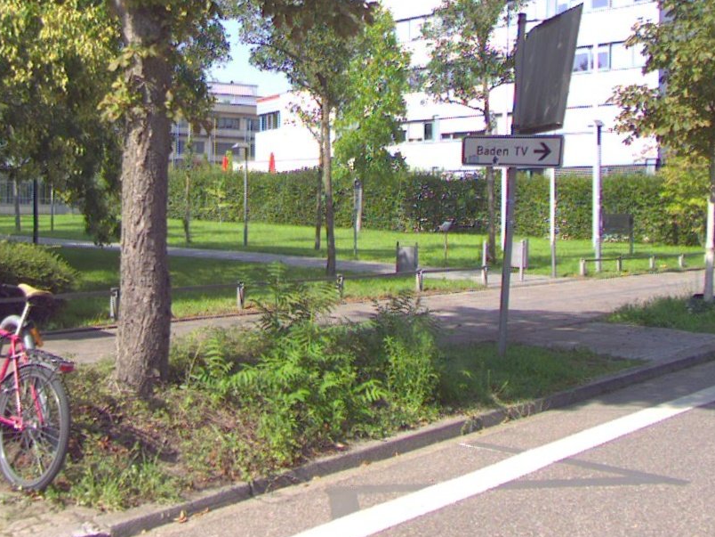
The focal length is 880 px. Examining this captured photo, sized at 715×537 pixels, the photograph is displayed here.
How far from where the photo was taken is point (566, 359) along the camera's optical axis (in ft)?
31.2

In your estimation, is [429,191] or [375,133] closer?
[375,133]

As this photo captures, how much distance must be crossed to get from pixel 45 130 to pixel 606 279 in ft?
43.3

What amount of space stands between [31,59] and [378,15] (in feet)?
20.9

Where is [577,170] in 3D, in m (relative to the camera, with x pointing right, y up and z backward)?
(9.91, 4.51, -44.56)

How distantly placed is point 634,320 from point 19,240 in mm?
8547

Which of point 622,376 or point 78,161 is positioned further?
point 78,161

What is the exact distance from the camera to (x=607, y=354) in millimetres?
10488

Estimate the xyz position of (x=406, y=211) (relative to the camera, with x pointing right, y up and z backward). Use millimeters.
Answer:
(2455, 2982, -49160)

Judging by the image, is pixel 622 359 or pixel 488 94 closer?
pixel 622 359

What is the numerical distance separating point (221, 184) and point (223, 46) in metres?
35.8

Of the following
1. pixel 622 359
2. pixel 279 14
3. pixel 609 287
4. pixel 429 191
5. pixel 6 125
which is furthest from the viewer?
pixel 429 191

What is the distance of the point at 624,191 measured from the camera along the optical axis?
4280 cm

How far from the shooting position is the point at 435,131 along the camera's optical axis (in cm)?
5517

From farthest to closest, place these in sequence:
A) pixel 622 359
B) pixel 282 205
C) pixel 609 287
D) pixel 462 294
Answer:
1. pixel 282 205
2. pixel 609 287
3. pixel 462 294
4. pixel 622 359

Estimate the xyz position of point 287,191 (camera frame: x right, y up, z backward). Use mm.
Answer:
(-4246, 4513, -53790)

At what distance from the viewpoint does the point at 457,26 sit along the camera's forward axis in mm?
23818

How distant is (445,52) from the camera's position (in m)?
23.3

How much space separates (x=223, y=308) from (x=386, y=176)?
32.3m

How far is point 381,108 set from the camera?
4142 centimetres

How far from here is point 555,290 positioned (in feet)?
56.7

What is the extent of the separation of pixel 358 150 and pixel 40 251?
32.0m

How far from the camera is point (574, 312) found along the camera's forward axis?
46.8ft
